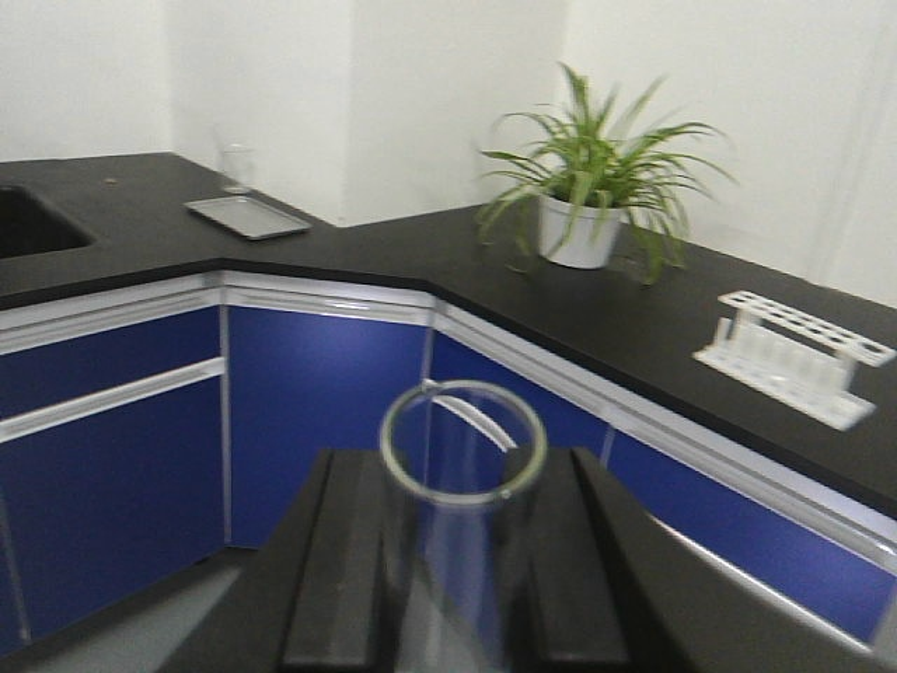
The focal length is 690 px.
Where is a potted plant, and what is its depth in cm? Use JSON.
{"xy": [596, 175], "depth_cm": 125.2}
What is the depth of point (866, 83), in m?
1.345
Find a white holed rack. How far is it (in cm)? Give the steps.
Position in the image: (789, 370)
Edges: (776, 398), (812, 316)
Size in pixels = sqrt((812 - 776)^2 + (398 - 316)^2) = 90 px
True size ≈ 13.1 cm
Depth = focal length * true size / size in pixels = 690 * 13.1 / 90 = 100.4 cm
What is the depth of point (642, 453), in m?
1.034
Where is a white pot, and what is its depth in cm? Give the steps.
Position in the image: (586, 248)
Edges: (540, 228), (614, 241)
Size in pixels = sqrt((614 - 540)^2 + (241 - 228)^2) = 75 px
True size ≈ 14.9 cm
Depth = focal length * true size / size in pixels = 690 * 14.9 / 75 = 137.1 cm
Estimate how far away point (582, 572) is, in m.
0.090
